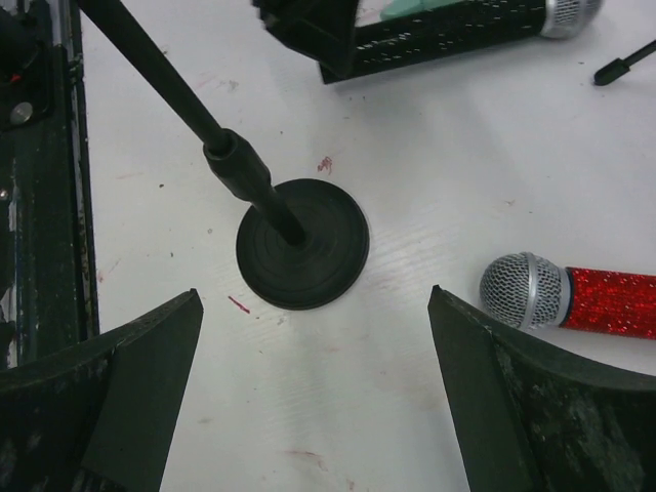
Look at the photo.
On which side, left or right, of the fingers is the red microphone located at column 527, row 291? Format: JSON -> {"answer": "right"}
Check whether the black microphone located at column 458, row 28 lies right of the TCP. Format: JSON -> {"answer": true}
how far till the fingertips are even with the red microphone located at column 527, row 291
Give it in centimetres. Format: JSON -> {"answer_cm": 5}
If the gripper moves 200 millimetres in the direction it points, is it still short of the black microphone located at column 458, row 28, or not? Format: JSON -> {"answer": true}
